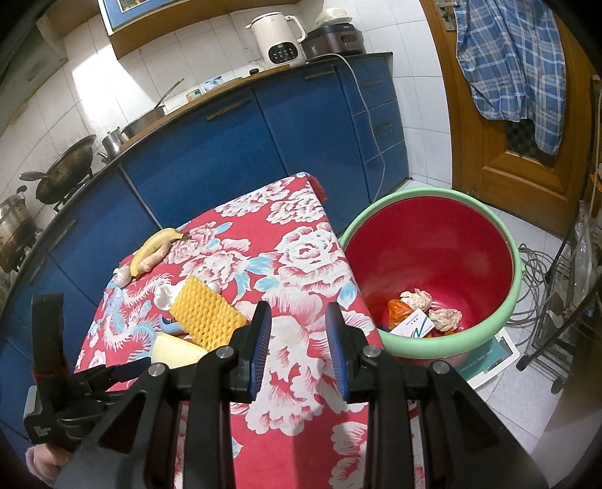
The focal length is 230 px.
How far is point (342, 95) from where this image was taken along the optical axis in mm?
781

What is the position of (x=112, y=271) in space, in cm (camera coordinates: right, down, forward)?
(-60.7, 7.2, 56.6)

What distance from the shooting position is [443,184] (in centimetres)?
110.2

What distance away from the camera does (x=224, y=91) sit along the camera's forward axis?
54.0cm

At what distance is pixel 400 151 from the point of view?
1.123m

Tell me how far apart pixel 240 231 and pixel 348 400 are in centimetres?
34.2

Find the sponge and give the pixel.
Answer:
[177, 350]

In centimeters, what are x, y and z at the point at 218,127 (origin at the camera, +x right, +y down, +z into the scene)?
(-24.5, -37.1, 60.2)

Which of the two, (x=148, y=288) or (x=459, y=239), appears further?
(x=148, y=288)

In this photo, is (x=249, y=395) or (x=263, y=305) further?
(x=263, y=305)

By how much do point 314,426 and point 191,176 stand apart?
0.689 meters

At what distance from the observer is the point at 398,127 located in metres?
1.043

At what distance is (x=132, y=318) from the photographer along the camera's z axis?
31.0 cm

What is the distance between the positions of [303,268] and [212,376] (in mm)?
205

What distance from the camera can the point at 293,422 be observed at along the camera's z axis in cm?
14.3

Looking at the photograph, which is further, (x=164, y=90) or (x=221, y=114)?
(x=164, y=90)

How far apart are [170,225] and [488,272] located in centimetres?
79.5

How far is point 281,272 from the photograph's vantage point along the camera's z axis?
0.272 m
